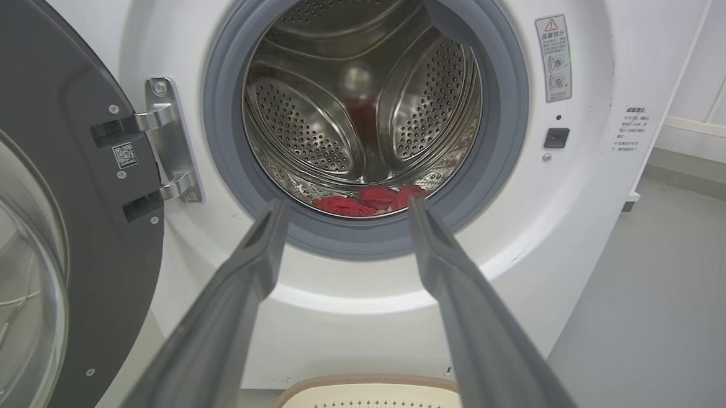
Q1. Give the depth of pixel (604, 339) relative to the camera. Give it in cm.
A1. 66 cm.

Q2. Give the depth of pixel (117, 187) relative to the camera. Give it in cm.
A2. 27 cm.

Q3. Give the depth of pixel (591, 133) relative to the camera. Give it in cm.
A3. 32 cm.

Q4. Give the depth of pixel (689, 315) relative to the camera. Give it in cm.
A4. 70 cm.

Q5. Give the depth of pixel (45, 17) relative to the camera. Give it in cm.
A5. 19 cm.

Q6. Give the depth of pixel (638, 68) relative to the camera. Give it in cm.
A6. 28 cm.

